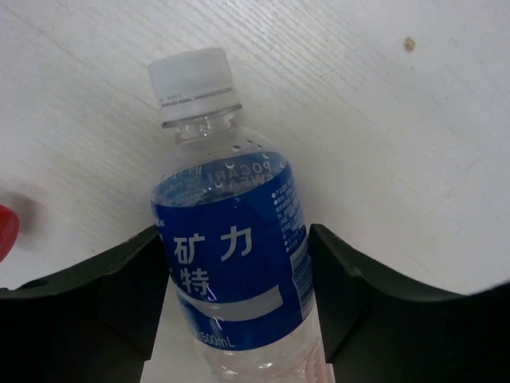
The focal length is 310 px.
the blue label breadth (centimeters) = 5.5
